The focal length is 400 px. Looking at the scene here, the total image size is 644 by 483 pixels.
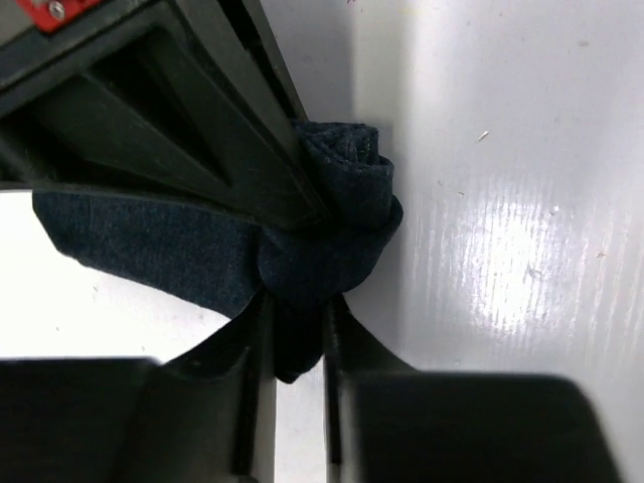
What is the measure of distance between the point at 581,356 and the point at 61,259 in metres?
0.219

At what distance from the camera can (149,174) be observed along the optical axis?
10.9cm

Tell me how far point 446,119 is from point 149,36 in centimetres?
9.5

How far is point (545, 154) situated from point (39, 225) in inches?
8.35

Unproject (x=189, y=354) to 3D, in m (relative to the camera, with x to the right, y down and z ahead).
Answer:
(-0.027, 0.023, 0.081)

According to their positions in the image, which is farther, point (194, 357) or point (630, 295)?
point (630, 295)

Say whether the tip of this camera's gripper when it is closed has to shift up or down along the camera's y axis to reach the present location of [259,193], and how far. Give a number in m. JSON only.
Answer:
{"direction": "up", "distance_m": 0.032}

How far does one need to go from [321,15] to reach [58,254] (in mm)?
155

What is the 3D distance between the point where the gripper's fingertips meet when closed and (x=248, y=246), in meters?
0.028

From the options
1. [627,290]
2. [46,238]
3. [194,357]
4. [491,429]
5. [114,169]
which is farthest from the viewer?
[46,238]

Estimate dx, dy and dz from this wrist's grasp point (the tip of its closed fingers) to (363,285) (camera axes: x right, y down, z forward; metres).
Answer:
(0.022, -0.002, 0.001)

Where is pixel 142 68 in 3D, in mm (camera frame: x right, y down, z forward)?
(-38, -37, 83)

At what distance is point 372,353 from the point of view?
0.275 ft

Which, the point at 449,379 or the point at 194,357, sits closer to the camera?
the point at 449,379

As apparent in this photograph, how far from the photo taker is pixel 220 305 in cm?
16.0

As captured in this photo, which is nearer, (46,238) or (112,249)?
(112,249)

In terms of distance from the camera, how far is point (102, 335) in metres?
0.184

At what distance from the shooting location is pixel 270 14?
0.140 meters

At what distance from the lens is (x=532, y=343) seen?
0.140m

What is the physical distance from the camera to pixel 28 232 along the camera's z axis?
0.183m

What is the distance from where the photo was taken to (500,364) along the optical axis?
0.144m

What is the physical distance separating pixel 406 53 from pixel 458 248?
0.069 metres

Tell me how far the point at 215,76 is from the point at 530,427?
81mm

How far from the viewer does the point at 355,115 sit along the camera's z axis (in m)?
0.140

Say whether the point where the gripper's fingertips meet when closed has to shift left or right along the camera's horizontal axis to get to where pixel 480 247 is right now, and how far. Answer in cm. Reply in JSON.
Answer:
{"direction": "right", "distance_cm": 6.2}

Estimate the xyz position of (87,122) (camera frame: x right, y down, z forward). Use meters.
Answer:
(-0.055, -0.029, 0.092)

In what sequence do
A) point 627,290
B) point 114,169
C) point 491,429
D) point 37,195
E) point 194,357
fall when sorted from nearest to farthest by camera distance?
point 491,429, point 194,357, point 114,169, point 627,290, point 37,195
